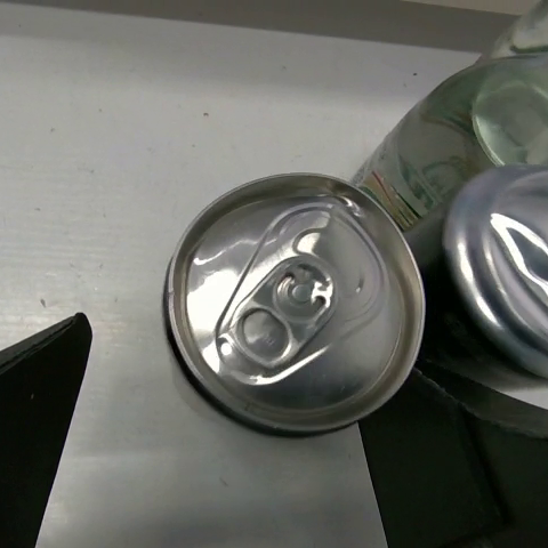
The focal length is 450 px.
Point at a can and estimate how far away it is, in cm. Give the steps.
Pixel: (295, 303)
Endpoints: (240, 187), (348, 423)
Apparent size = √((348 - 240)² + (423 - 187)²) = 260 px
Actual size ≈ 5.2 cm
Depth = focal length · actual size / apparent size = 450 · 5.2 / 260 = 9.0 cm
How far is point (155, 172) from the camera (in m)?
0.252
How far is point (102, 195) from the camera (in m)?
0.243
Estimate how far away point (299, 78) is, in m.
0.286
